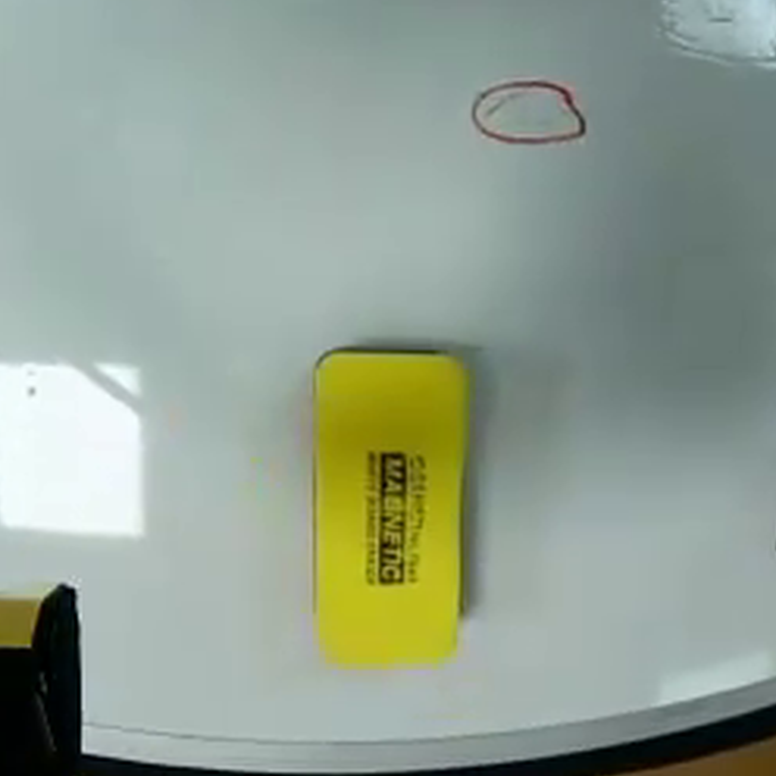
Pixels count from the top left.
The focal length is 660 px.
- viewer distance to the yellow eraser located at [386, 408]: 21 cm.
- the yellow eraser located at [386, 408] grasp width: 5 cm.
